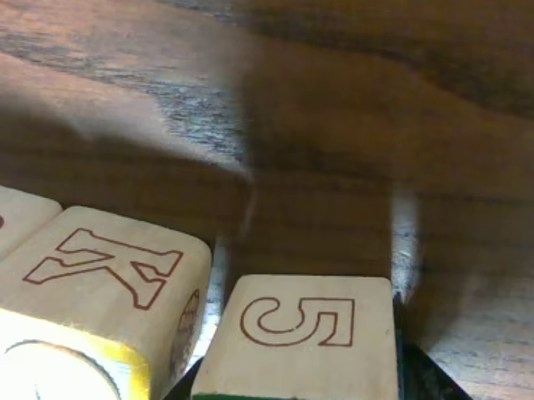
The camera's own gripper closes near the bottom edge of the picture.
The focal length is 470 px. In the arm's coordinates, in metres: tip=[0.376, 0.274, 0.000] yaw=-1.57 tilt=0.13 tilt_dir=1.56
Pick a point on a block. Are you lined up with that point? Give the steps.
Block: pixel (295, 394)
Spot straight below the gripper: (300, 361)
Offset right in the image ≈ 0.003 m
Offset up in the image ≈ 0.020 m, ignoring height (the point only appears below the landing spot because of the viewpoint)
Image right, in the arm's axes = (cos(yaw), sin(yaw)) = (cos(-1.57), sin(-1.57)) = (0.001, -1.000)
Image up, in the arm's axes = (-sin(yaw), cos(yaw)) = (1.000, 0.001)
Move = offset right × image right + offset up × image up = 0.003 × (0.001, -1.000) + 0.020 × (1.000, 0.001) = (0.020, -0.003) m
Goal = tip + move = (0.376, 0.274) + (0.020, -0.003) = (0.396, 0.271) m
Distance to move = √(0.020² + (-0.003)²) = 0.02022 m
Lined up (within 0.02 m)? 0.02022 ≥ 0.02, so no
